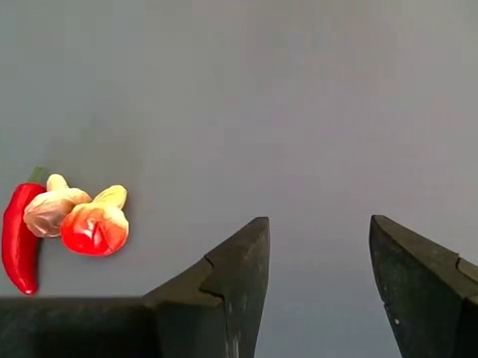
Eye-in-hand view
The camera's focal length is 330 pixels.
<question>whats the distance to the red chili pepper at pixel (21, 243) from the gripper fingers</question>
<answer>14.2 cm</answer>
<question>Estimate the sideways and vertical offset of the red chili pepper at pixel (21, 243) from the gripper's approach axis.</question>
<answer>left by 13.5 cm / down by 2.6 cm</answer>
